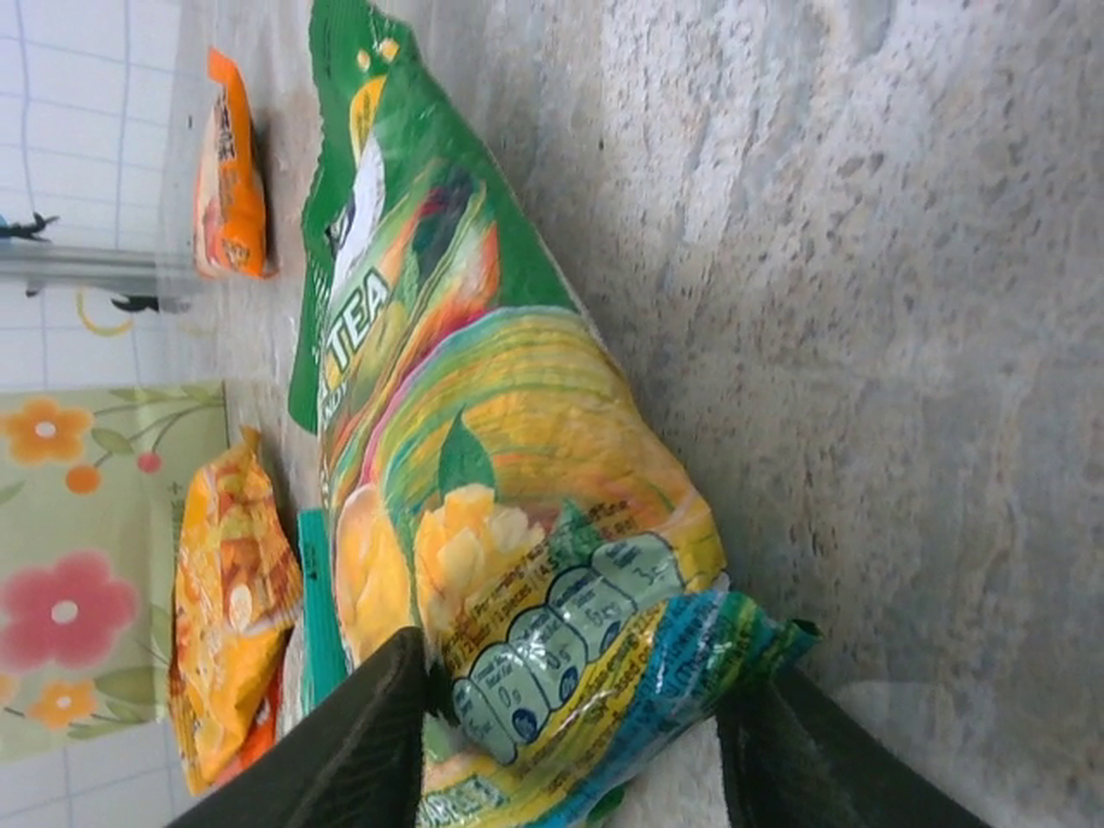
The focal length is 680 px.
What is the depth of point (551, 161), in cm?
12.6
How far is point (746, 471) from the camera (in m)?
0.093
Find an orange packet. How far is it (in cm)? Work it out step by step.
Pixel: (228, 216)
Endpoints: (225, 55), (230, 273)
Size in pixels = √((230 − 225)² + (273 − 55)²) = 218 px
Actual size ≈ 9.1 cm
Distance = focal length × actual size / size in pixels = 680 × 9.1 / 218 = 28.4 cm
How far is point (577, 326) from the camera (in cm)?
9.4
